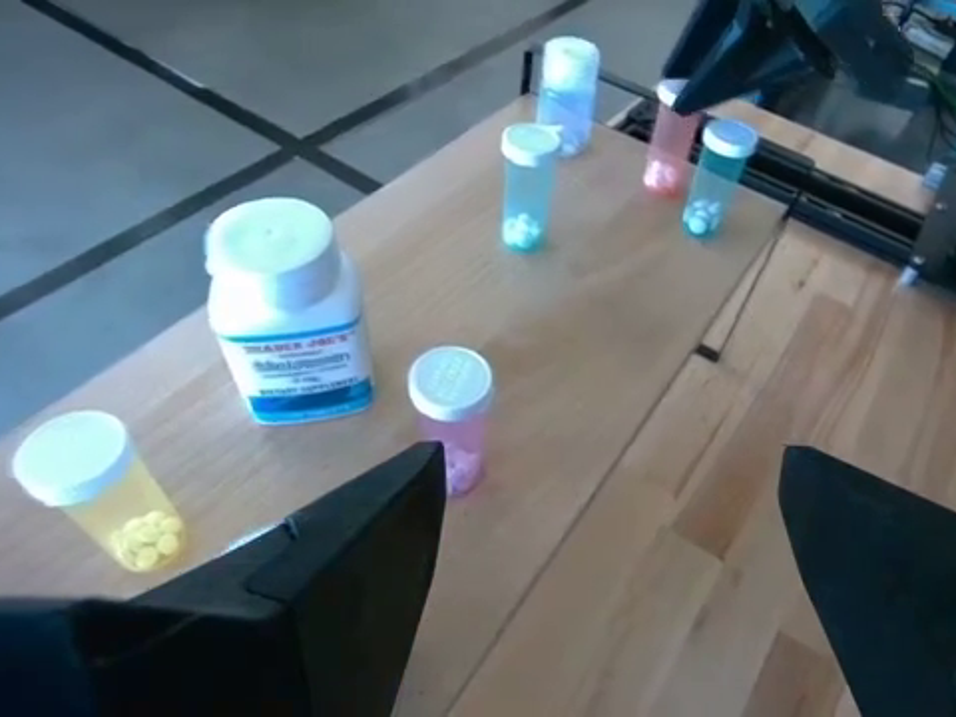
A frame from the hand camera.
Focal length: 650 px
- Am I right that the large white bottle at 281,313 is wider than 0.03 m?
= yep
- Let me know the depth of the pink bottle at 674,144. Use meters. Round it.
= 0.40
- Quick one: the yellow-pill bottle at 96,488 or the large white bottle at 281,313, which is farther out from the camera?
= large white bottle
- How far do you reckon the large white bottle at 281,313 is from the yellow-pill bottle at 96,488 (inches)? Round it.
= 3
